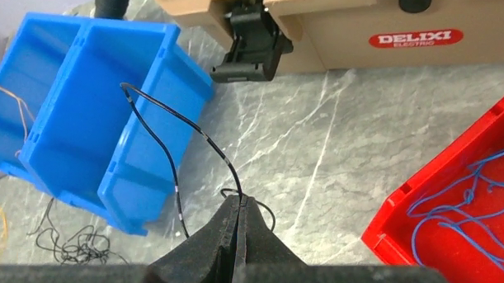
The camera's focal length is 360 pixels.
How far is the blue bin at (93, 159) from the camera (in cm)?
46.9
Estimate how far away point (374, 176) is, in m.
0.369
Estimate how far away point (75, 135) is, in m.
0.479
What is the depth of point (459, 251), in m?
0.315
